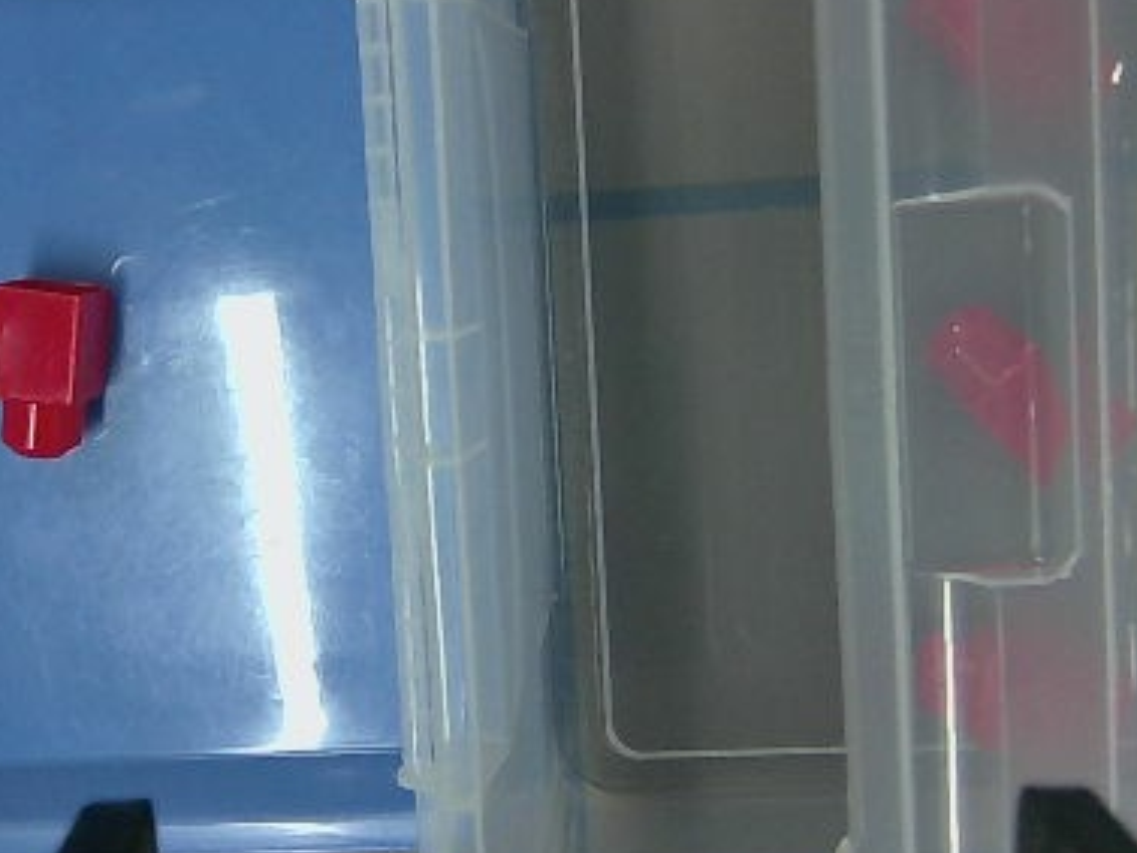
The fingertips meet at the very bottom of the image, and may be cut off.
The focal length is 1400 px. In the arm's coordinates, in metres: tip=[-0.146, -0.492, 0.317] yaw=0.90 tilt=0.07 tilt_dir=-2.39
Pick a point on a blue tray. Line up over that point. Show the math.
Blue tray: at (76, 67)
Spot straight below the gripper: (570, 401)
Offset right in the picture ≈ -0.168 m
Offset up in the picture ≈ 0.115 m
Picture right, in the arm's axes = (cos(yaw), sin(yaw)) = (cos(0.90), sin(0.90)) = (0.622, 0.783)
Picture up, in the arm's axes = (-sin(yaw), cos(yaw)) = (-0.783, 0.622)
Move = offset right · picture right + offset up · picture up = -0.168 · (0.622, 0.783) + 0.115 · (-0.783, 0.622) = (-0.195, -0.060) m
Goal = tip + move = (-0.146, -0.492) + (-0.195, -0.060) = (-0.341, -0.552) m
Distance to move = √((-0.195)² + (-0.060)²) = 0.204 m
Lined up before moving (within 0.02 m)? 0.204 ≥ 0.02, so no
